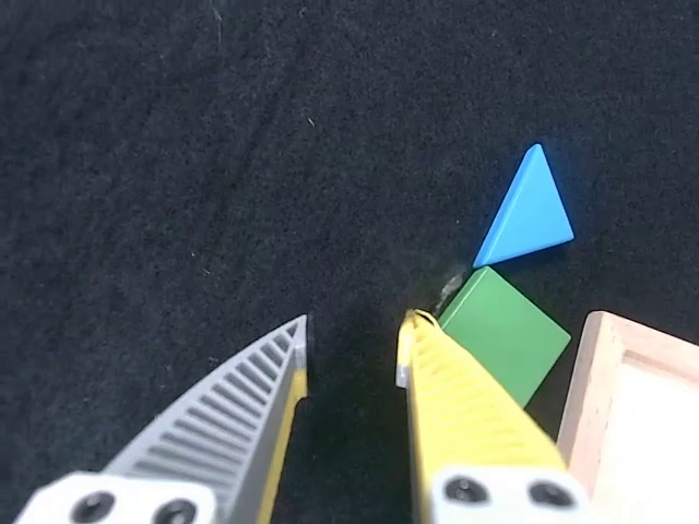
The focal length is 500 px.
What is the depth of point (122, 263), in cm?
14.5
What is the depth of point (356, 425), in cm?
14.6
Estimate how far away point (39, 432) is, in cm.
13.5
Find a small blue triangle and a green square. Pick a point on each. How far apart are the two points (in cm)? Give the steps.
Small blue triangle: pixel (530, 223), depth ≈ 15.5 cm
Green square: pixel (492, 319), depth ≈ 14.8 cm
Gap in the image plane ≈ 3.2 cm
Depth gap = 15.5 - 14.8 = 0.7 cm
Distance = √(gap in the image plane² + depth gap²) = √(3.2² + 0.7²) = 3.3 cm
